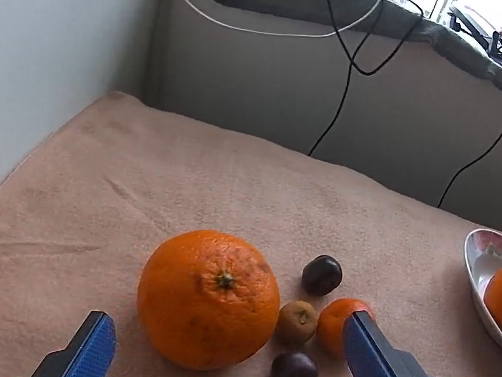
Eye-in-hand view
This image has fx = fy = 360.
- grip width for the large orange: 7.0 cm
- further back: the peach towel or the small brown fruit: The peach towel
- which farther the low grey ledge vs the large orange: The low grey ledge
